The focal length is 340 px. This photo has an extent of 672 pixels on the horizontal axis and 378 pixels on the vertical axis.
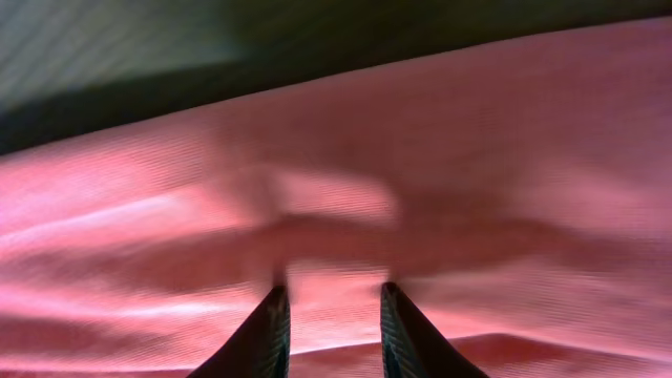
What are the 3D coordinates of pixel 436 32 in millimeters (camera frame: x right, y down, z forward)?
(23, -35, 77)

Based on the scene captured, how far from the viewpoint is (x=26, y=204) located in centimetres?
10.3

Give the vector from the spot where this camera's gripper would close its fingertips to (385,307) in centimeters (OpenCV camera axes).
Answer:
(1.4, -0.4, -0.7)

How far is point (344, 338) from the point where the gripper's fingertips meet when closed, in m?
0.028

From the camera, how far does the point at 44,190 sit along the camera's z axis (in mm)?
100

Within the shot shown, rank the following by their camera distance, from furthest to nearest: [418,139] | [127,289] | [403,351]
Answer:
1. [127,289]
2. [418,139]
3. [403,351]

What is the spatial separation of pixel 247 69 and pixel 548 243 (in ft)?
0.310

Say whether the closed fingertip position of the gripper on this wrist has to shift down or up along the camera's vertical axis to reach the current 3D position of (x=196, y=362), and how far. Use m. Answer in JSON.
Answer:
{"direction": "down", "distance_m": 0.030}

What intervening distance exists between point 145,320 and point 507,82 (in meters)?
0.134

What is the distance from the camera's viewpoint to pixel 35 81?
0.096m

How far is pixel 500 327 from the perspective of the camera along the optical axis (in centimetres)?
10.9

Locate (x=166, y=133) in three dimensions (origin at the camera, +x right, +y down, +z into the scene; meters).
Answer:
(-0.045, -0.015, 0.092)

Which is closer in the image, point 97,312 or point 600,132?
point 600,132

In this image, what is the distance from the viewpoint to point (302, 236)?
0.330 feet

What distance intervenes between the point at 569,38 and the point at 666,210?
0.054 metres

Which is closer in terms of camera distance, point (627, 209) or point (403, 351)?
point (403, 351)

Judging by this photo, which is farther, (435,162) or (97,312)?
(97,312)

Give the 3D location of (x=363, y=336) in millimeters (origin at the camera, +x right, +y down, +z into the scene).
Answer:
(11, 51, 115)

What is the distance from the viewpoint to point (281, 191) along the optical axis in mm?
95

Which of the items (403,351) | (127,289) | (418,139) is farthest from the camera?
(127,289)

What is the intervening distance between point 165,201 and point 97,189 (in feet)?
0.067

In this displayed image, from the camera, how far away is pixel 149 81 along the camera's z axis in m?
0.091

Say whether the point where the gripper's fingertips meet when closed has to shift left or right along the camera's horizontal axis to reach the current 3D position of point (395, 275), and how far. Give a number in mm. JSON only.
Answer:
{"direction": "right", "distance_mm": 19}

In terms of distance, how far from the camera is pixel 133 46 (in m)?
0.087

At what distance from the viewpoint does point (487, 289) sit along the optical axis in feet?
0.332

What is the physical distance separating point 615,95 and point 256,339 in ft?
0.313

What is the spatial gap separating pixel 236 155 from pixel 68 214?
6.0cm
